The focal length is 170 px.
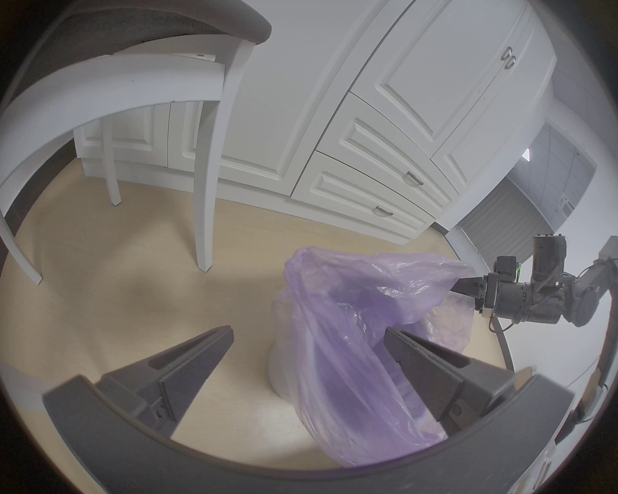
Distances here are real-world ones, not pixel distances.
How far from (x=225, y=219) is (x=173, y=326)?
1.096 ft

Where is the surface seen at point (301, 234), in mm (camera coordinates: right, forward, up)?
(-25, 597, 46)

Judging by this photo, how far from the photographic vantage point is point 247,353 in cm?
29.4

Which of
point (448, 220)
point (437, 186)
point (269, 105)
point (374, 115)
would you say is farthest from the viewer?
point (448, 220)

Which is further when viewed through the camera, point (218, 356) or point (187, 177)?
point (187, 177)

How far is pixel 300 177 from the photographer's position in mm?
502

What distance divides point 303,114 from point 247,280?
441mm

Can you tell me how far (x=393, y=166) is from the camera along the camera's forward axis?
505 mm

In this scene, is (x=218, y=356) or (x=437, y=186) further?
(x=437, y=186)

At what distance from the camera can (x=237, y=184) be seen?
485 mm

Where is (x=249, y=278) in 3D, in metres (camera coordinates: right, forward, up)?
(-0.149, 0.405, -0.077)

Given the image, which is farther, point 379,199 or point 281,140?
point 379,199

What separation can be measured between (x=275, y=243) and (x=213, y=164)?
34.4cm

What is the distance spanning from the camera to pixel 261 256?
1.514ft

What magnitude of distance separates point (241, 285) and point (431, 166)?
0.764 meters

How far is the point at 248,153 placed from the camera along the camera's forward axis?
1.344 ft

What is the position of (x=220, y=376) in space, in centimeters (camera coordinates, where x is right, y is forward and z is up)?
(-16.6, 24.2, -24.3)

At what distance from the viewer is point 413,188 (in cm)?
59.6

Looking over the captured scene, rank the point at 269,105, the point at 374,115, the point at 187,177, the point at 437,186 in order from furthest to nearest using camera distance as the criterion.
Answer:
the point at 437,186, the point at 187,177, the point at 374,115, the point at 269,105

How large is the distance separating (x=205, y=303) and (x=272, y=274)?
0.602ft

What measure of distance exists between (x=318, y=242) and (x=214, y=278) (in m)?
0.374

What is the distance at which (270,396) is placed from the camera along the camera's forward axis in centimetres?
25.6

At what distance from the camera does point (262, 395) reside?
0.252m
